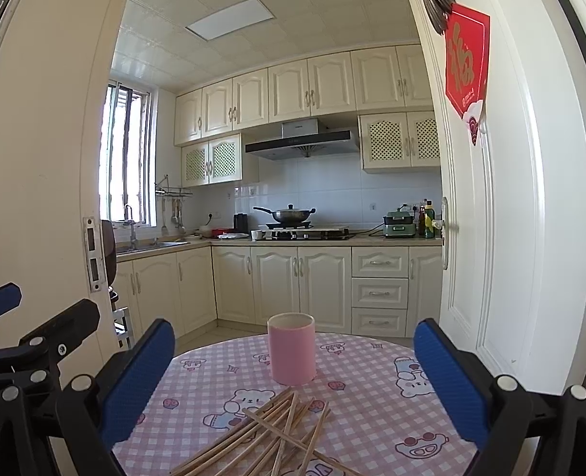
Seen from the camera, the surface at (159, 134) lies at a depth of 2.6 metres.
The surface at (363, 259) sits 2.0 metres from the camera.
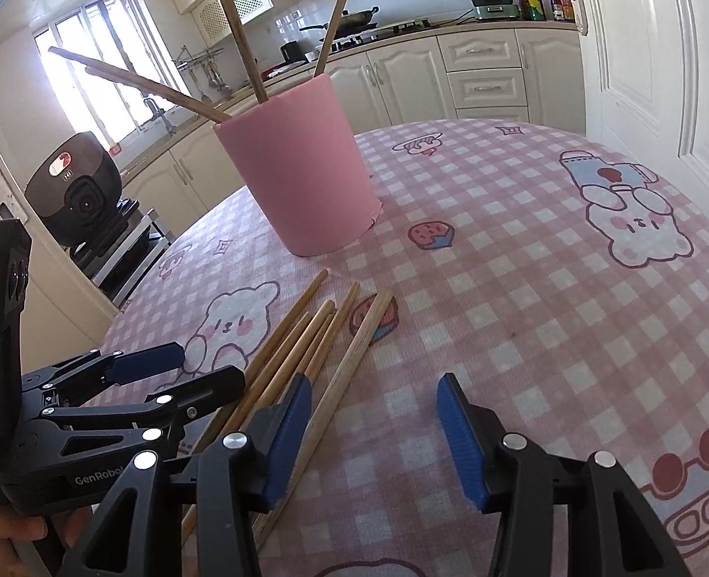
Seen from the camera, the surface at (486, 193) lies at a depth of 0.2 metres.
The surface at (517, 57) sits 1.1 metres from the camera.
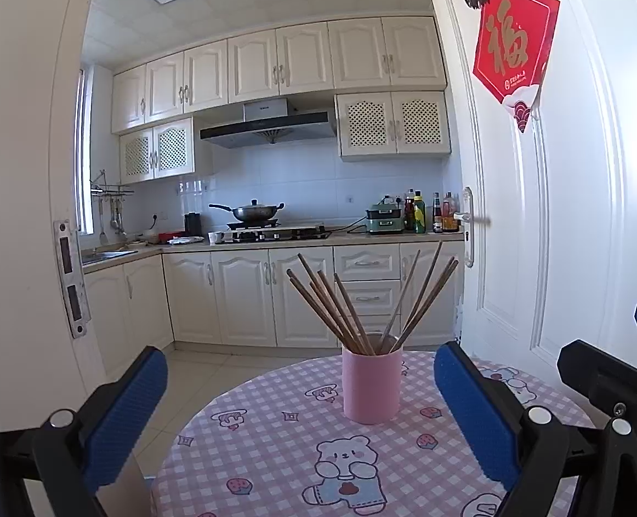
Seen from the camera, the surface at (334, 12) lies at a depth of 1.8 metres.
The surface at (224, 161) sits 2.6 metres from the camera.
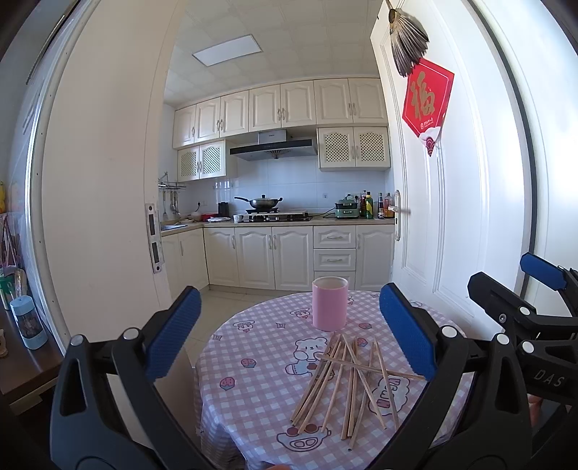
Seen from the camera, the surface at (448, 276) lies at a depth of 0.6 metres.
The surface at (447, 81) sits 0.5 metres from the camera.
